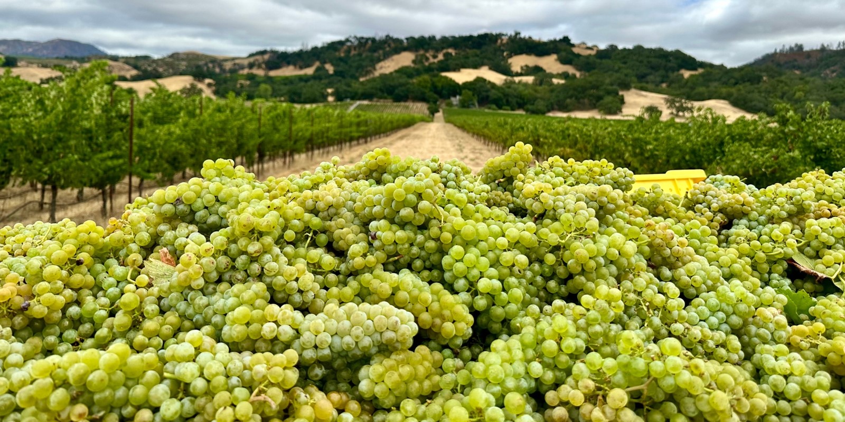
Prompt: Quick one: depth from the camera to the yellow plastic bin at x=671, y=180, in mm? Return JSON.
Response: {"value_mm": 2732}

